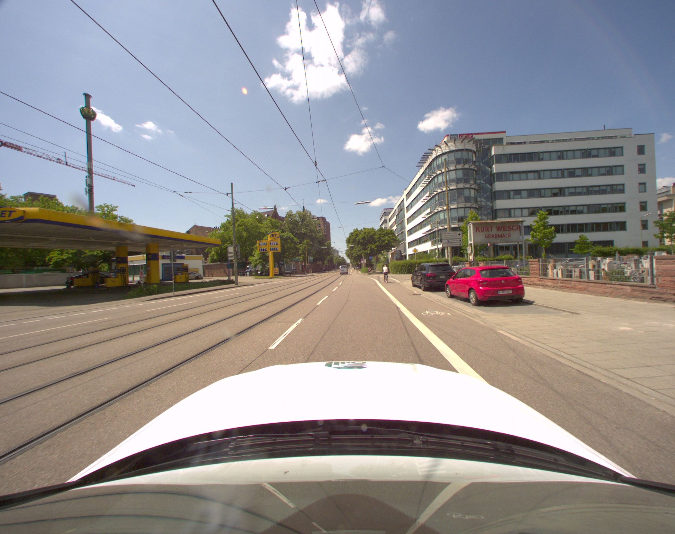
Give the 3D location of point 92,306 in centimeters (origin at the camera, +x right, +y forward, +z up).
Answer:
(-1356, 1368, -220)

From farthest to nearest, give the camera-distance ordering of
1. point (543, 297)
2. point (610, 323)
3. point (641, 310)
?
point (543, 297) → point (641, 310) → point (610, 323)

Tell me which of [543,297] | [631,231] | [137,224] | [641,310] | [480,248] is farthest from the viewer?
[631,231]

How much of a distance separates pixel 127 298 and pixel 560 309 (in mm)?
23290

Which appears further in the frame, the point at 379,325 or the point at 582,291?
the point at 582,291

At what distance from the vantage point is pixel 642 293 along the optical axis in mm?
7542

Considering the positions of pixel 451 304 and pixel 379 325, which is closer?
pixel 379 325

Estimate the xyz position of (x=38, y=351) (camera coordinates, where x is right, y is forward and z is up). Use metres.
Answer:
(-6.27, 5.22, -1.75)

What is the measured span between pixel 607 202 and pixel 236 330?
60054mm

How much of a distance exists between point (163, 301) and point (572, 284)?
19970 mm

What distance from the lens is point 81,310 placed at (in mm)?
12169

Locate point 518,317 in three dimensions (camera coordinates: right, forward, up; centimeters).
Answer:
(486, 696, -142)

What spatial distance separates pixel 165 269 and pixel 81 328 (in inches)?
1969

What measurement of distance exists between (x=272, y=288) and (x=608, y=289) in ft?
62.1

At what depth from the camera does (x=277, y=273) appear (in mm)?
47586

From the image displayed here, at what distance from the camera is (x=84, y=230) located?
62.4 ft

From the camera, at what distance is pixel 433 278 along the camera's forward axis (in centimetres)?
1462

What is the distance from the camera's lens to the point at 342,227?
2659cm

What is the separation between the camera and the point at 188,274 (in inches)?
1235

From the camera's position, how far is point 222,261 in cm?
6788

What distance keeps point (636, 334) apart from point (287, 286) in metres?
20.0

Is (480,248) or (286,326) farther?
(480,248)

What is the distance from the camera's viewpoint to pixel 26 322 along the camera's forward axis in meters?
9.16
